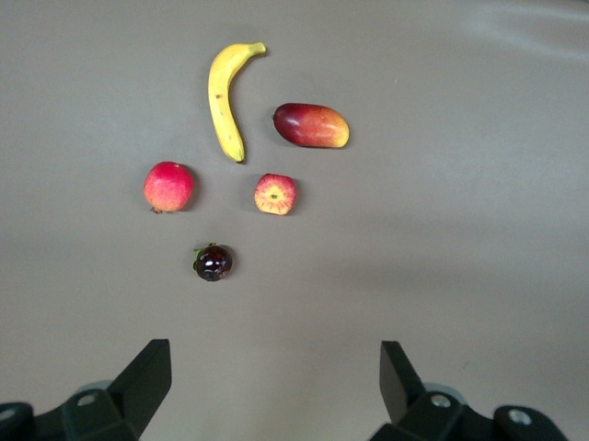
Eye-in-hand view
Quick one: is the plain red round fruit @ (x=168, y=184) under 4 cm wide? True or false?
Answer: false
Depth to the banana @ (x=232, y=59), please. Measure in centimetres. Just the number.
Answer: 55.2
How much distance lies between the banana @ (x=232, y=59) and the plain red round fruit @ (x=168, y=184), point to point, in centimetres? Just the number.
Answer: 21.8
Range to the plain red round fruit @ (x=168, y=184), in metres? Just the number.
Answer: 0.548
